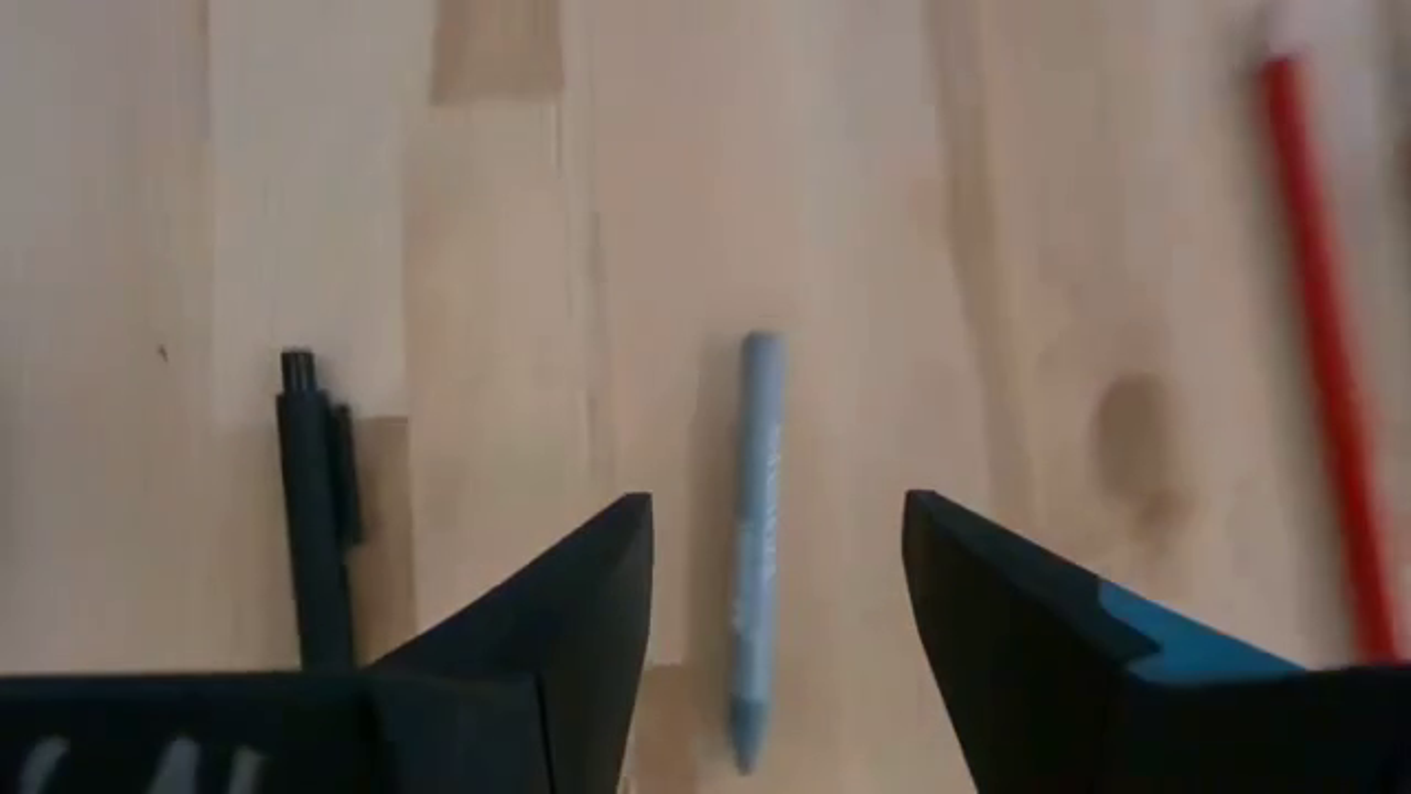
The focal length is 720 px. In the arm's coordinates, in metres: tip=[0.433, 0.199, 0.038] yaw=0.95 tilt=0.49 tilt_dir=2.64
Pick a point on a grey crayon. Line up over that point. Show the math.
Grey crayon: at (759, 541)
Spot straight below the gripper: (782, 511)
Offset right in the image: about -0.005 m
Offset up in the image: about -0.006 m
Image right, in the arm's axes = (cos(yaw), sin(yaw)) = (cos(0.95), sin(0.95)) = (0.582, 0.813)
Image up, in the arm's axes = (-sin(yaw), cos(yaw)) = (-0.813, 0.582)
Move = offset right * image right + offset up * image up = -0.005 * (0.582, 0.813) + (-0.006) * (-0.813, 0.582) = (0.002, -0.008) m
Target = tip + move = (0.433, 0.199) + (0.002, -0.008) = (0.435, 0.191) m
Length of the move = sqrt(0.002^2 + (-0.008)^2) = 0.008 m
Lined up already (within 0.02 m)? 0.008 < 0.02, so yes
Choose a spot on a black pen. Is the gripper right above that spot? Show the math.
Black pen: at (314, 519)
Spot straight below the gripper: (782, 511)
Offset right in the image: about -0.093 m
Offset up in the image: about -0.002 m
Image right, in the arm's axes = (cos(yaw), sin(yaw)) = (cos(0.95), sin(0.95)) = (0.582, 0.813)
Image up, in the arm's axes = (-sin(yaw), cos(yaw)) = (-0.813, 0.582)
Move = offset right * image right + offset up * image up = -0.093 * (0.582, 0.813) + (-0.002) * (-0.813, 0.582) = (-0.052, -0.077) m
Target = tip + move = (0.433, 0.199) + (-0.052, -0.077) = (0.381, 0.122) m
Length of the move = sqrt((-0.052)^2 + (-0.077)^2) = 0.093 m
Lined up (within 0.02 m)? 0.093 >= 0.02, so no
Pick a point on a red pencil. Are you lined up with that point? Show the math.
Red pencil: at (1328, 331)
Spot straight below the gripper: (782, 511)
Offset right in the image: about 0.111 m
Offset up in the image: about 0.037 m
Image right, in the arm's axes = (cos(yaw), sin(yaw)) = (cos(0.95), sin(0.95)) = (0.582, 0.813)
Image up, in the arm's axes = (-sin(yaw), cos(yaw)) = (-0.813, 0.582)
Move = offset right * image right + offset up * image up = 0.111 * (0.582, 0.813) + 0.037 * (-0.813, 0.582) = (0.035, 0.112) m
Target = tip + move = (0.433, 0.199) + (0.035, 0.112) = (0.468, 0.311) m
Length of the move = sqrt(0.035^2 + 0.112^2) = 0.117 m
Lined up (within 0.02 m)? 0.117 >= 0.02, so no
